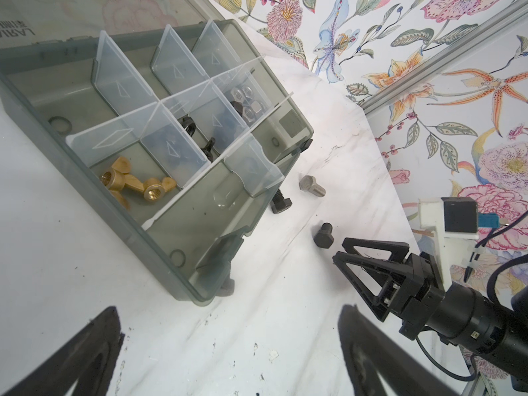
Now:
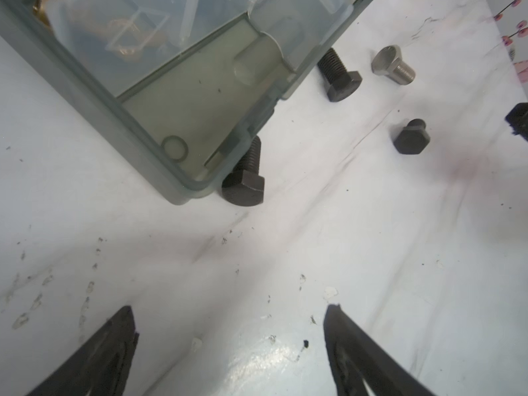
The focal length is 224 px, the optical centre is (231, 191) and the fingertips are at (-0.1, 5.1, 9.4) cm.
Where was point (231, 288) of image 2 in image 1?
[210, 357]
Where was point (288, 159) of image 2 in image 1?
[247, 258]
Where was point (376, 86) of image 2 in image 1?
[302, 199]
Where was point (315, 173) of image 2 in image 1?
[263, 266]
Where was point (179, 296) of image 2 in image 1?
[177, 367]
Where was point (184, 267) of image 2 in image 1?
[180, 344]
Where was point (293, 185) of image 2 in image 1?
[250, 277]
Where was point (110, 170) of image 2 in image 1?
[137, 277]
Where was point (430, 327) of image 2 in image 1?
[338, 376]
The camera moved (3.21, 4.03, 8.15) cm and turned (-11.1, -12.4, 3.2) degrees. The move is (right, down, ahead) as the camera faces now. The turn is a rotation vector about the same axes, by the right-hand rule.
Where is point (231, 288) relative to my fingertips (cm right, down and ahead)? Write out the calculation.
Match in image 1: (210, 357)
Lens distortion: small
With the camera's turn undone = (210, 357) rotated by (11.1, 12.4, -3.2) degrees = (266, 298)
Parallax in x = 266 - 231 = 35 px
Pixels from centre = 266 - 231 = 35 px
Depth = (focal length × move right - pixels from centre × move ahead) / parallax = (224 × 3.21 - 35 × 8.15) / 35 = (719.04 - 285.25) / 35 = 433.79 / 35 = 12.4 cm
Right of the camera ≈ 0.0 cm
Down from the camera ≈ 5.0 cm
Offset = (right, down, depth) - fingertips = (0.0, 5.0, 12.4) - (-0.1, 5.1, 9.4) = (0.1, -0.1, 3.0) cm
Between the fingers? no
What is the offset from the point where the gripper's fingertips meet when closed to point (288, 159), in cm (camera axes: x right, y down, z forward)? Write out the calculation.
Match in image 1: (247, 258)
Lens distortion: small, but non-square pixels can throw off triangulation
Depth by eye ≈ 16.5 cm
Right of the camera ≈ 4.3 cm
Down from the camera ≈ -2.2 cm
Offset = (right, down, depth) - fingertips = (4.3, -2.2, 16.5) - (-0.1, 5.1, 9.4) = (4.4, -7.3, 7.1) cm
Between the fingers? no
